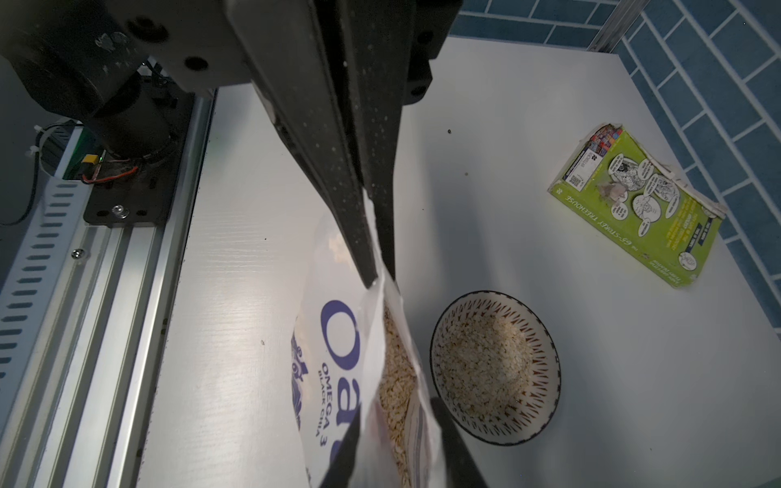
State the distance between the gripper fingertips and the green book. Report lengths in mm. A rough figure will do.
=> 412
